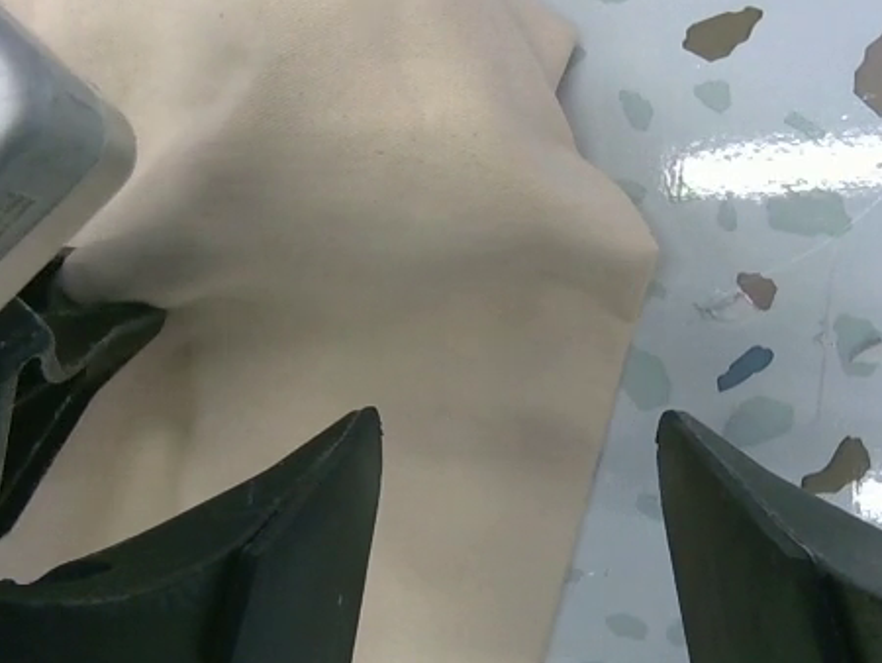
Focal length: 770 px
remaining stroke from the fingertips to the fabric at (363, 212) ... 61 mm
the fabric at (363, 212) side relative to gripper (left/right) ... Left
